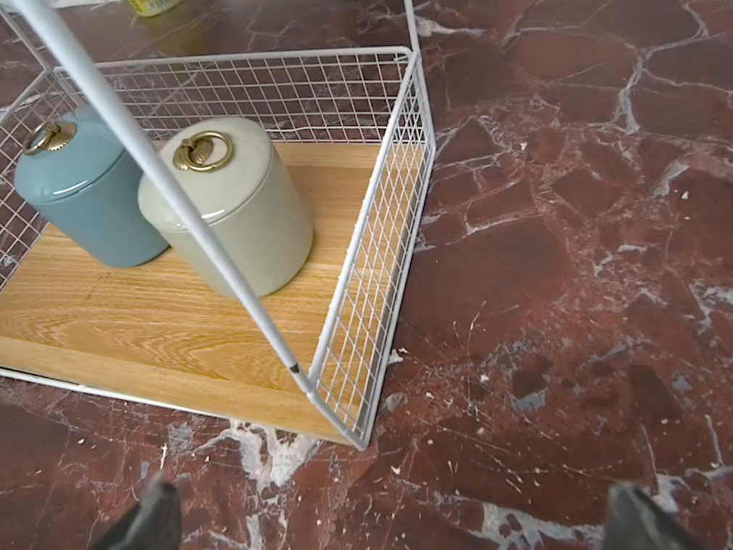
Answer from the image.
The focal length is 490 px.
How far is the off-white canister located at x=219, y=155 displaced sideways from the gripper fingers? Probably 9.0 centimetres to the left.
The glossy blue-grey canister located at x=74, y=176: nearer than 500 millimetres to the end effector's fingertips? Yes.
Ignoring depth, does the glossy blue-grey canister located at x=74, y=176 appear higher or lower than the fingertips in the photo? The glossy blue-grey canister located at x=74, y=176 is higher in the photo.
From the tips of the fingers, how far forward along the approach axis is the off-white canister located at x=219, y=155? Approx. 17.8 centimetres.
